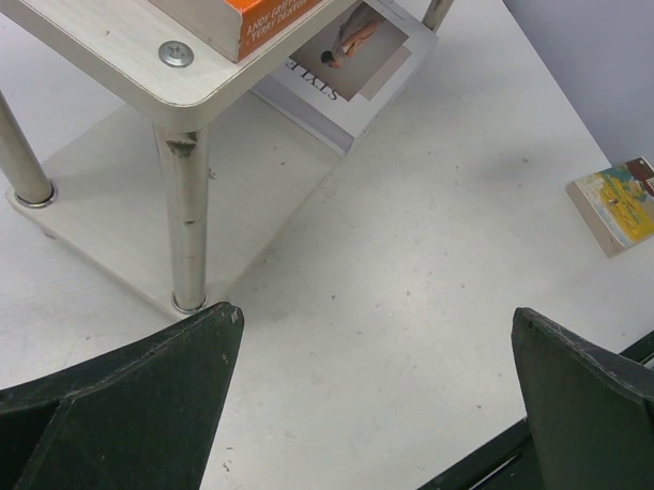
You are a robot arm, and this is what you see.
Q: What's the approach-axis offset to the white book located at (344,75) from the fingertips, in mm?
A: ~410 mm
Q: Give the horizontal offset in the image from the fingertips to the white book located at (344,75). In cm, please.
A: left 5.2 cm
